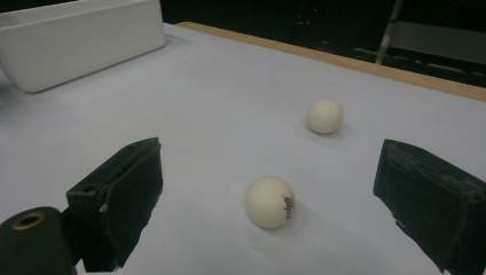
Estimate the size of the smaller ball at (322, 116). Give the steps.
Physical span ≈ 3.8 cm
Endpoints: (307, 116), (343, 116)
Apparent span = 343 − 307 = 36 px
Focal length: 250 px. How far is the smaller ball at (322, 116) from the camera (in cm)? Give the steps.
Depth = focal length × physical span ÷ apparent span = 250 × 3.8 ÷ 36 = 26.4 cm
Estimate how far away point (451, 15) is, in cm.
160.7
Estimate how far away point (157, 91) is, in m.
0.382
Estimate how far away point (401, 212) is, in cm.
7.7
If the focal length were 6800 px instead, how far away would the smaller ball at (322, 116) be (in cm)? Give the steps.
Depth = focal length × physical span ÷ apparent span = 6800 × 3.8 ÷ 36 = 717.8 cm
